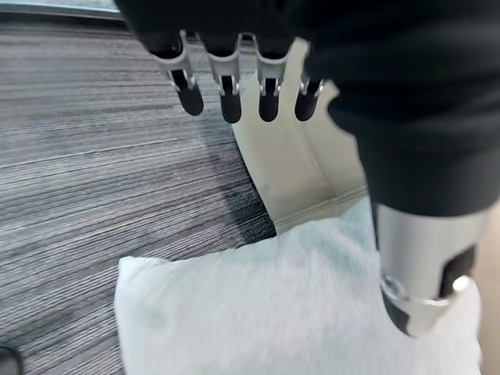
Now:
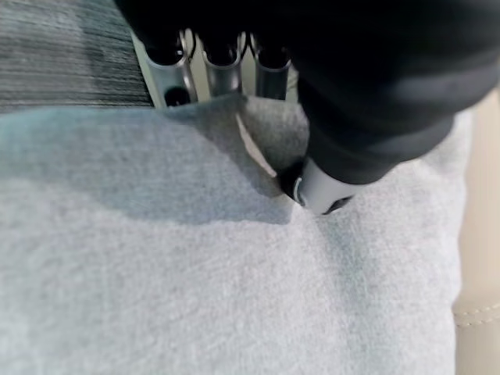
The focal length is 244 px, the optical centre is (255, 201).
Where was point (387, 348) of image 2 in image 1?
out of view
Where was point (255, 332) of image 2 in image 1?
out of view
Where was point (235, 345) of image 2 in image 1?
out of view
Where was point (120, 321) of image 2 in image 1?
out of view
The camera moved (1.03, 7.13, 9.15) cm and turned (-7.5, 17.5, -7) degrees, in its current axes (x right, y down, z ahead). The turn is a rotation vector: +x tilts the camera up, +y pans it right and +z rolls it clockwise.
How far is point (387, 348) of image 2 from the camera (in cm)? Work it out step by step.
In image 1: out of view, so can't triangulate
Estimated depth ≈ 12.2 cm
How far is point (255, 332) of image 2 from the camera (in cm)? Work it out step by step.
In image 1: out of view, so can't triangulate
Estimated depth ≈ 10.3 cm
